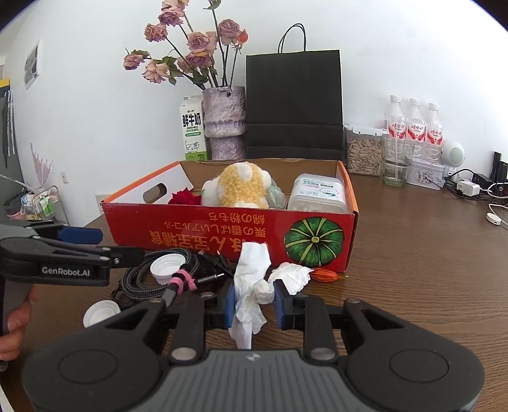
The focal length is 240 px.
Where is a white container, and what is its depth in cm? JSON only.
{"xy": [314, 193], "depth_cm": 24.6}
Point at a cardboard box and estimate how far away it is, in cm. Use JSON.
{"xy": [140, 216], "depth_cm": 27.3}
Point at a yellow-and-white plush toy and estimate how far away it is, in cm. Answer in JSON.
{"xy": [244, 183], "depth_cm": 26.6}
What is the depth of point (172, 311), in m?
0.084
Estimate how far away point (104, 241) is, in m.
0.337
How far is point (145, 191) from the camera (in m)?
0.375
